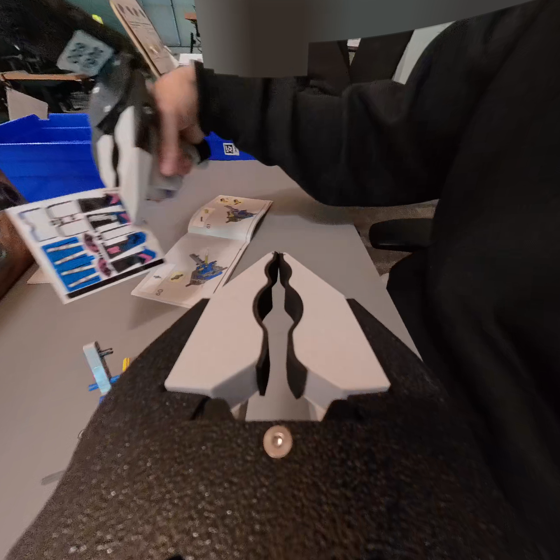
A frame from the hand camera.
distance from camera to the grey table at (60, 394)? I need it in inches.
~8.0 in

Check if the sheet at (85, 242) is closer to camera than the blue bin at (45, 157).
yes

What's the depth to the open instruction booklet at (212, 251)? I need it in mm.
~339 mm

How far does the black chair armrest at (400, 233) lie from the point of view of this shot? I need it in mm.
~425 mm

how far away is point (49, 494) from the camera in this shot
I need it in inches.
~6.3 in

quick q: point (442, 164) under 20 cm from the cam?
no

